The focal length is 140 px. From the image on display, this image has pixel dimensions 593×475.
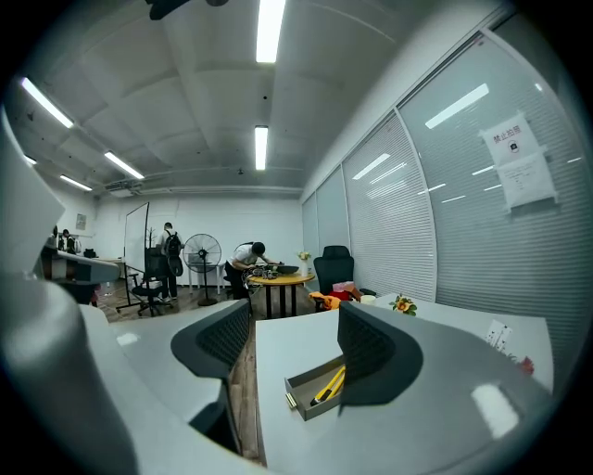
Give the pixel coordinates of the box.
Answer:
(301, 404)

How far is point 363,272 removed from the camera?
1514 millimetres

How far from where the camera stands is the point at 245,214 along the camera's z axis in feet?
12.168

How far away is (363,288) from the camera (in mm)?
1492

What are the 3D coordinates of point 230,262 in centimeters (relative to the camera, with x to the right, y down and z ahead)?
(-101.5, 43.4, 201.6)

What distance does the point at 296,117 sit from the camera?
2.250 meters

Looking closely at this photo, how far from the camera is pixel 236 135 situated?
265.5 centimetres

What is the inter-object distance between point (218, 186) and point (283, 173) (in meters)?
1.861

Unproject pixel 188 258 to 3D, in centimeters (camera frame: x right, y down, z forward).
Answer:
(-217.1, 49.5, 240.1)

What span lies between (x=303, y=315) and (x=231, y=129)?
351.1 cm

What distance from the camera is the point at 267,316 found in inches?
78.34

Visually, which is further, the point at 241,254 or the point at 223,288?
the point at 223,288

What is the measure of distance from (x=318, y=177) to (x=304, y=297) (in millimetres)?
2597

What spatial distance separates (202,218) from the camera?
11.316ft

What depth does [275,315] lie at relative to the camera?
6.766 ft

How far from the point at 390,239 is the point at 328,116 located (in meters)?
2.414

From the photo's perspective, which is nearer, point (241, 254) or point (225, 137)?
point (241, 254)

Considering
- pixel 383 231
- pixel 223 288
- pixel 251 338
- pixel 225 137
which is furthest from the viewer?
pixel 223 288
